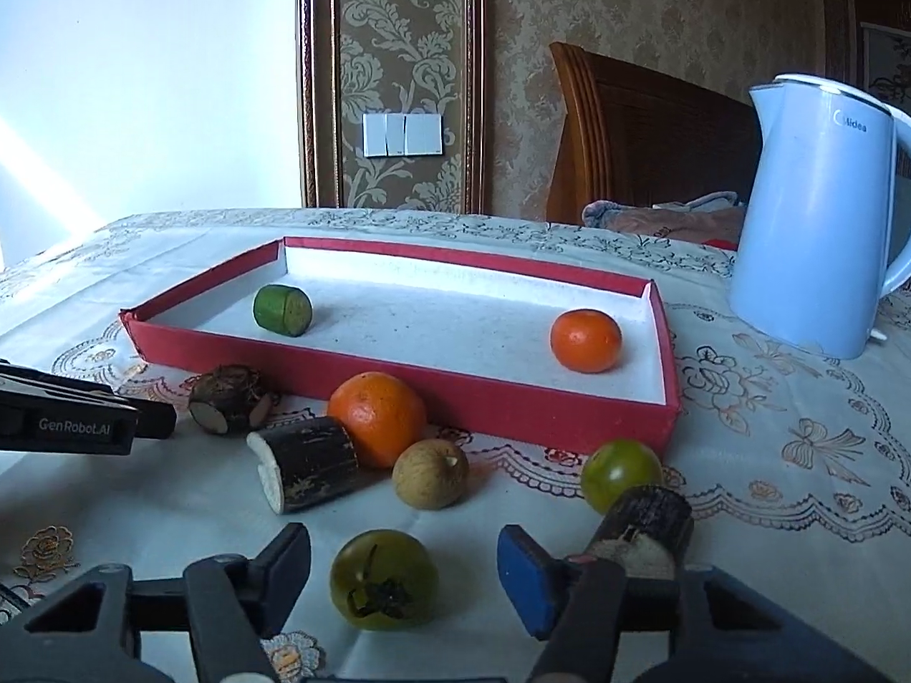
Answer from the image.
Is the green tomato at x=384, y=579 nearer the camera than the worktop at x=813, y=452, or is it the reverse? It looks like the green tomato is nearer.
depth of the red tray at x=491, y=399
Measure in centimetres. That's 23.9 cm.
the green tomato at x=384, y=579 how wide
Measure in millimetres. Approximately 33 mm.
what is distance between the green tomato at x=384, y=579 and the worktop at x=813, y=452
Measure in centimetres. Close to 25.0 cm.
